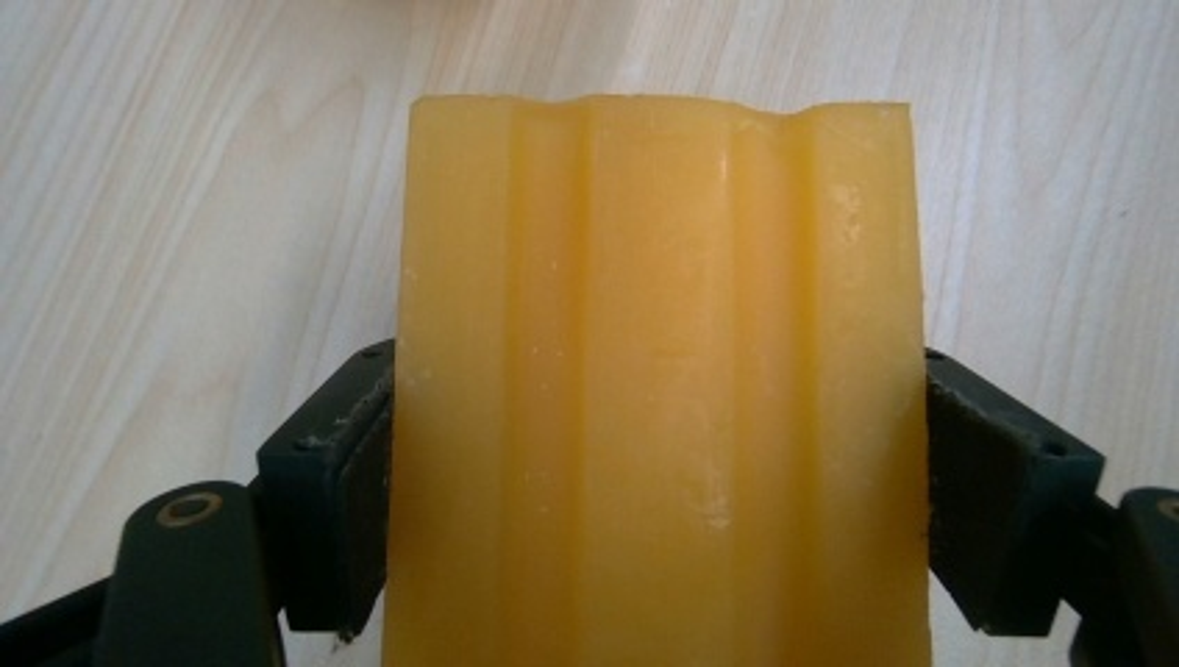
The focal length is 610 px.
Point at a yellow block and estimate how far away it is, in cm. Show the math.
Location: (660, 509)
Edge pixels: (396, 382), (921, 382)
Size in the image = 921 - 396 = 525 px
Actual size ≈ 6.6 cm
Distance = focal length · actual size / size in the image = 610 · 6.6 / 525 = 7.7 cm
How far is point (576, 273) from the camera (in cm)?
7.4
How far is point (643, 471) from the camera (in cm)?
7.2
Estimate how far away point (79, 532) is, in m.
0.14
